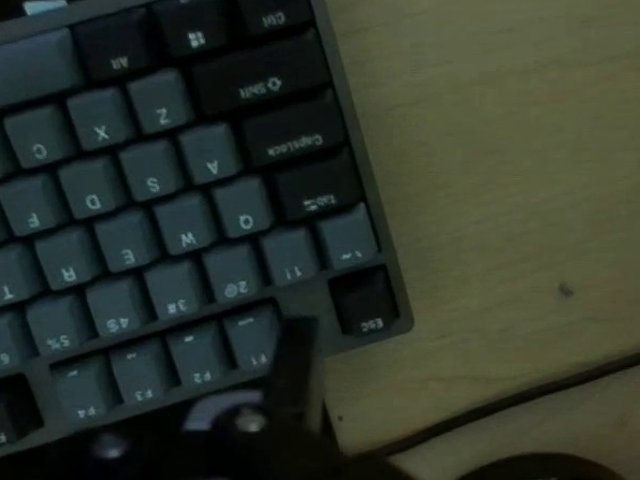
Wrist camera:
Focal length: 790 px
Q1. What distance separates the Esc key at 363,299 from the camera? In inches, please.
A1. 10.4 in.

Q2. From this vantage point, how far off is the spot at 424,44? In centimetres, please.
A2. 27.7 cm.

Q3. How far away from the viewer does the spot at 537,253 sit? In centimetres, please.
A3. 30.0 cm.

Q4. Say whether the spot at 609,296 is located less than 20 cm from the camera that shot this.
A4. No.

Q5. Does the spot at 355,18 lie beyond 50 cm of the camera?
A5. No.

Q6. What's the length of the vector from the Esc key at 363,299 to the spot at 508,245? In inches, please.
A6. 2.8 in.

